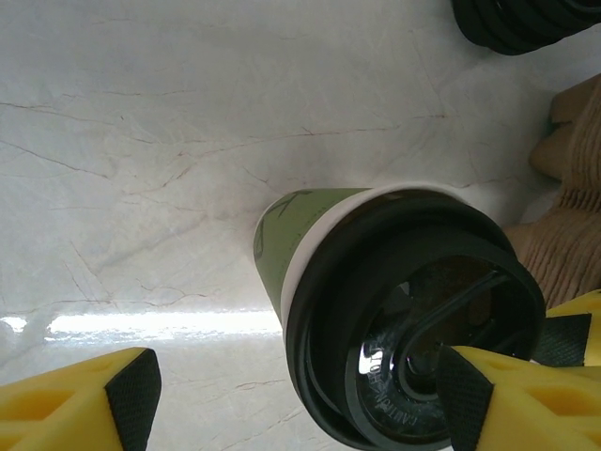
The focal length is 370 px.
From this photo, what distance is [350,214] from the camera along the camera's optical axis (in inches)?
4.52

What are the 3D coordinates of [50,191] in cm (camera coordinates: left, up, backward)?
(12.1, 1.8, -18.0)

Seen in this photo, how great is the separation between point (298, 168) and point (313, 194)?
0.176 feet

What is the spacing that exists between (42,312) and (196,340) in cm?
8.2

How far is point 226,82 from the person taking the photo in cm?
19.8

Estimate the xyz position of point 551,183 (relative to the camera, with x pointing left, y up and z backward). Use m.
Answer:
(-0.206, 0.035, -0.293)

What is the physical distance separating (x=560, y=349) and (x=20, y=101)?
255mm

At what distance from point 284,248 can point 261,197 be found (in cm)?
8.3

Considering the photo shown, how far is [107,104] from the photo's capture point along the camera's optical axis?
0.18 metres

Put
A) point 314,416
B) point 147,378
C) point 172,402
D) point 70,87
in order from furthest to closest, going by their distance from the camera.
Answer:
point 172,402, point 70,87, point 314,416, point 147,378

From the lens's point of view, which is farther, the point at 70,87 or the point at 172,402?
the point at 172,402

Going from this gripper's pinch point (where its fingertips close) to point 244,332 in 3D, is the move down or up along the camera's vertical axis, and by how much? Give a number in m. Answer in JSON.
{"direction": "down", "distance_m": 0.030}

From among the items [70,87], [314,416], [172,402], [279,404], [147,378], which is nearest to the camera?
[147,378]

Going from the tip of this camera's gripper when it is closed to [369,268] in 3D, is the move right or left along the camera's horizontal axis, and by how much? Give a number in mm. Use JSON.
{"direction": "right", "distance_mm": 20}

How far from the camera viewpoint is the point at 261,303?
0.750 ft

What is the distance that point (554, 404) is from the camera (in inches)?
2.75

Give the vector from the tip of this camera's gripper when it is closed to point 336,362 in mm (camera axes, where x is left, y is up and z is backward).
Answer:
(-11, -3, -10)

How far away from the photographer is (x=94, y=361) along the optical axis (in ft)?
0.26

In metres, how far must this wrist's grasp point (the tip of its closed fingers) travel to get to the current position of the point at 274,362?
0.16

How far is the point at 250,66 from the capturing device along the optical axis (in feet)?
0.66

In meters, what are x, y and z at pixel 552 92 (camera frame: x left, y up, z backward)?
(-0.194, 0.101, -0.275)

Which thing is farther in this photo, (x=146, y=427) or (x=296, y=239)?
(x=296, y=239)

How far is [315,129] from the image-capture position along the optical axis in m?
0.22

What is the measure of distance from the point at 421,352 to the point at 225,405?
0.543ft

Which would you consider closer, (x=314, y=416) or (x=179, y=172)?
(x=314, y=416)

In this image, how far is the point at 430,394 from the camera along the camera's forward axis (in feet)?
0.37

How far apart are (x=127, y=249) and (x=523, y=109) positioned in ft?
0.94
